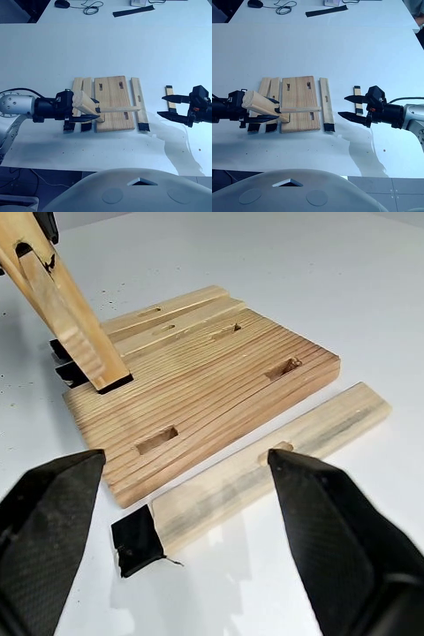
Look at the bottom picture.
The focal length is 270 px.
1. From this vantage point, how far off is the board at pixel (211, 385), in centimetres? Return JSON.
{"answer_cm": 23.0}
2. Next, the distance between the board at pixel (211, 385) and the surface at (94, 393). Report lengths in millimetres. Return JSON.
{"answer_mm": 105}
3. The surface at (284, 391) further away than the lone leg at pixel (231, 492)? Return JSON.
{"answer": true}
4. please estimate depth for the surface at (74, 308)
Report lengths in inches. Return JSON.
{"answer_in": 7.8}
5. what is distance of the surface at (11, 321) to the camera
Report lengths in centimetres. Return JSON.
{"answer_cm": 38.5}
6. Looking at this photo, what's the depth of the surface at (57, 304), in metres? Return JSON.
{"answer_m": 0.190}
